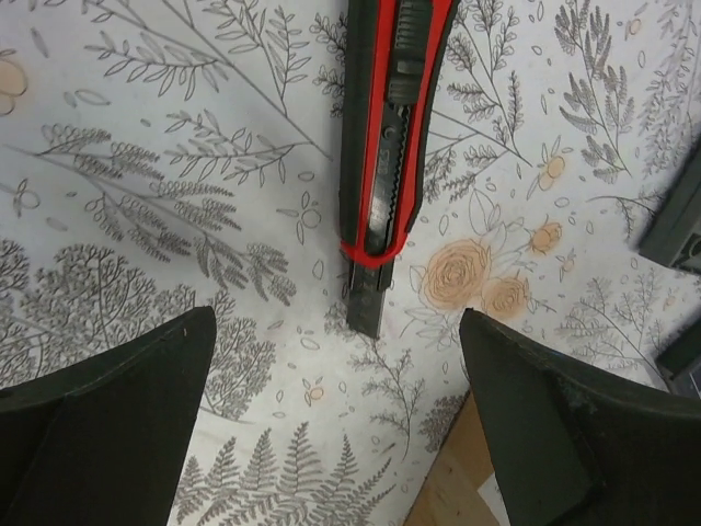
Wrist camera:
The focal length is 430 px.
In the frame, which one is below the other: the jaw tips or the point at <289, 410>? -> The point at <289, 410>.
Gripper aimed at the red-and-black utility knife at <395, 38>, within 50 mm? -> No.
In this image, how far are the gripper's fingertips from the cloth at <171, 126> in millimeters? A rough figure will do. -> Around 87 mm.
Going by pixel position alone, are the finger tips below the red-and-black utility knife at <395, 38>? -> Yes.
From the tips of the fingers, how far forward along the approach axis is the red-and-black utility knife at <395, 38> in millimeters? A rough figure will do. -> Around 65 mm.
